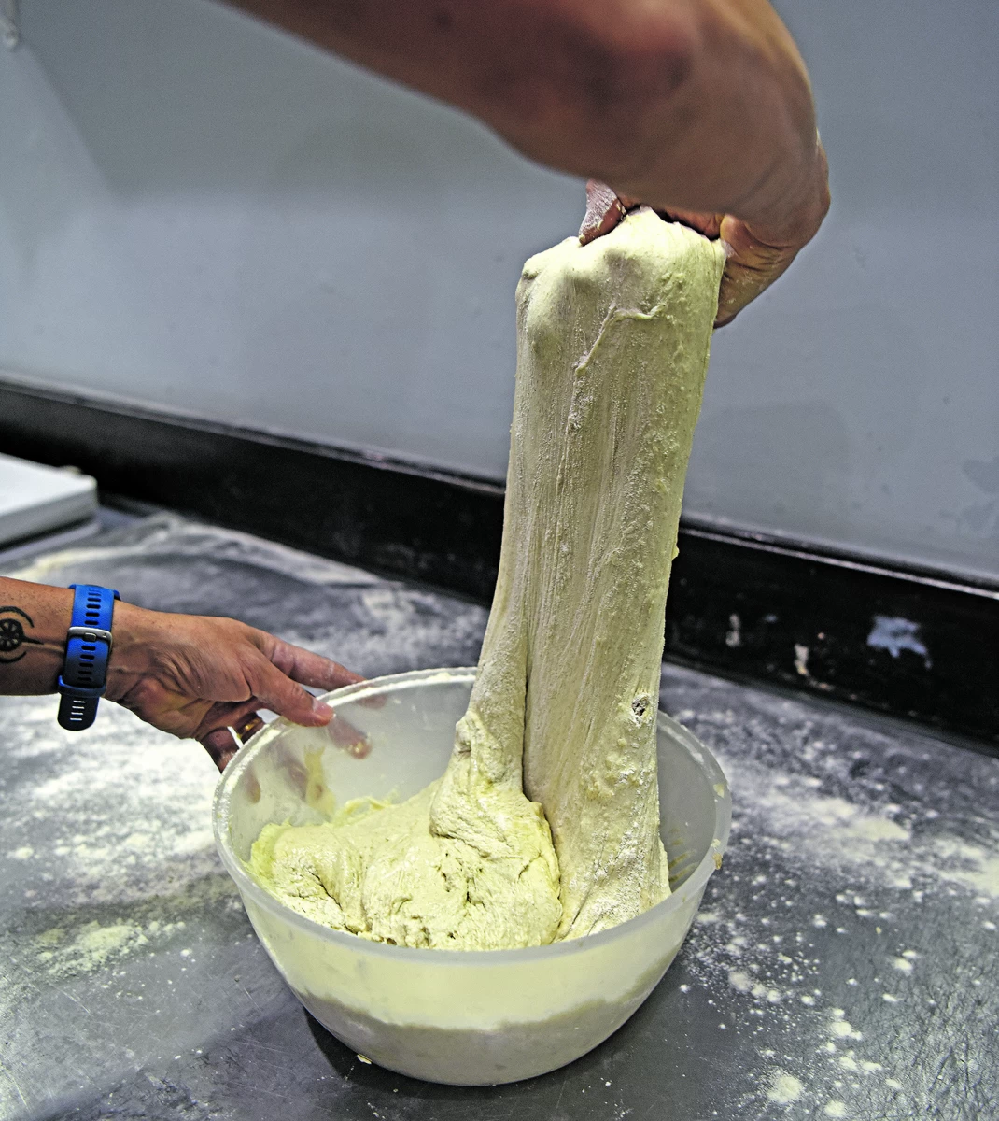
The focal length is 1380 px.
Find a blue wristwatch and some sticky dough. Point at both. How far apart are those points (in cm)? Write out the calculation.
Blue wristwatch: at (86, 656), depth: about 82.0 cm
Sticky dough: at (554, 630), depth: about 74.8 cm
Offset in the image plane: about 27.6 cm
Depth offset = 82.0 - 74.8 = 7.2 cm
Straight-line distance = sqrt(offset in the image plane^2 + depth offset^2) = sqrt(27.6^2 + 7.2^2) = 28.5 cm
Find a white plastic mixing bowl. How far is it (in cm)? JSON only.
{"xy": [456, 983], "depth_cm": 65.8}
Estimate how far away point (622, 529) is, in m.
0.700
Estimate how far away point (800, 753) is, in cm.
100.4
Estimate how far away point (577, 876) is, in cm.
74.1
